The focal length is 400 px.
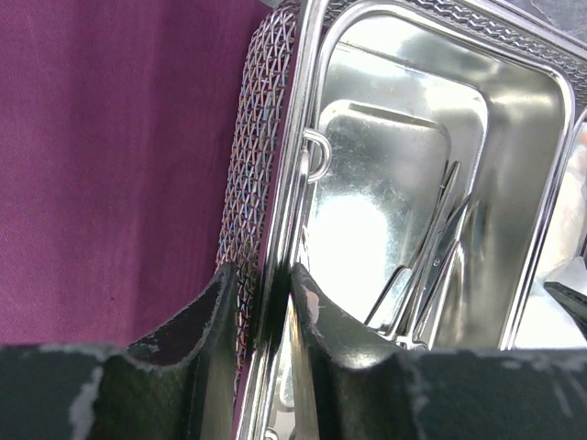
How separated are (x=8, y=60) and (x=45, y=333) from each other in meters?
0.108

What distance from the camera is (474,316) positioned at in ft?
0.822

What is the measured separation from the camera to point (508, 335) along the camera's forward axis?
0.767 feet

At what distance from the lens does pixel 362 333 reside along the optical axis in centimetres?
8.4

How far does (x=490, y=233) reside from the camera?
0.801 ft

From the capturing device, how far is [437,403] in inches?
1.24

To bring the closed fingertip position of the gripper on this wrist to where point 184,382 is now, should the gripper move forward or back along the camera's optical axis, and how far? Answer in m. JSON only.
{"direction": "back", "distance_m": 0.098}

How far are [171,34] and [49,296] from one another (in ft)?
0.389

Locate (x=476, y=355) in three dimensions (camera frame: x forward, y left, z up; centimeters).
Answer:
(3.4, -1.5, -1.1)

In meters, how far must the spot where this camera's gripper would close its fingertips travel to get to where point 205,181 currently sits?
0.054

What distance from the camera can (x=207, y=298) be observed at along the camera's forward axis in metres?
0.104

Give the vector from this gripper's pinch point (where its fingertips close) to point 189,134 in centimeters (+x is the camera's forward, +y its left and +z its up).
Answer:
(2.1, 3.4, 5.6)

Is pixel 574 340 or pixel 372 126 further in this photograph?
pixel 574 340

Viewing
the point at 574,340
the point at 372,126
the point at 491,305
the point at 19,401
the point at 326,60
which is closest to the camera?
the point at 19,401

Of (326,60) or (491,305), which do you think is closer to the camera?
(326,60)

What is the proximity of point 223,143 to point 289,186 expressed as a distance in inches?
2.51

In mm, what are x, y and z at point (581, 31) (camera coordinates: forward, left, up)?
(289, -201, 132)

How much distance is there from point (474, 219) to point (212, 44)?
18.5cm

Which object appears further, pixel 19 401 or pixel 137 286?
pixel 137 286

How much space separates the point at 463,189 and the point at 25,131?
23.2cm

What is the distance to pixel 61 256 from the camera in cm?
15.6

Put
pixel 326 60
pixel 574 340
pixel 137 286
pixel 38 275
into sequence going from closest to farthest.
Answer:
pixel 326 60 → pixel 38 275 → pixel 137 286 → pixel 574 340

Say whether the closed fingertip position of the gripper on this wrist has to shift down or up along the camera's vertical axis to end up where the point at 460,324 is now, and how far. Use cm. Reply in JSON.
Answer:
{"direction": "down", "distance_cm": 4.8}

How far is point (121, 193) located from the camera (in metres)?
0.162

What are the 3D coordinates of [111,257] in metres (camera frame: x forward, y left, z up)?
(0.166, 0.079, -0.016)

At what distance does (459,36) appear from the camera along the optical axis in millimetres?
172
